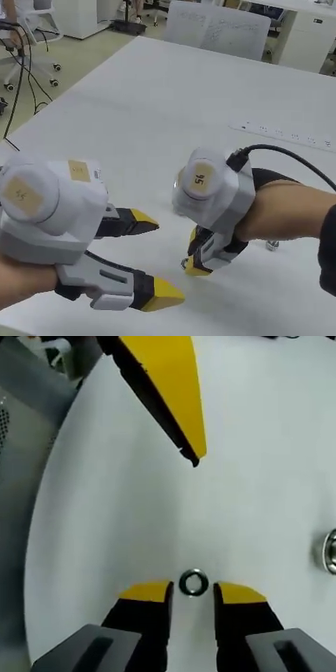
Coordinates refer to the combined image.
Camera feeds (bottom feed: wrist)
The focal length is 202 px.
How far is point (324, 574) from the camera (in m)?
0.122
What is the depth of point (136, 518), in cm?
13.5
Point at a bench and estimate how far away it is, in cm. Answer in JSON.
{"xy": [301, 435], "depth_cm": 15.4}
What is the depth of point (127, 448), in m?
0.150
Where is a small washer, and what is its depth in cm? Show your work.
Position in the image: (193, 584)
Edges: (178, 582), (208, 582)
Size in pixels = 208 − 178 = 30 px
Actual size ≈ 1.9 cm
Depth = focal length × actual size ÷ size in pixels = 202 × 1.9 ÷ 30 = 12.8 cm
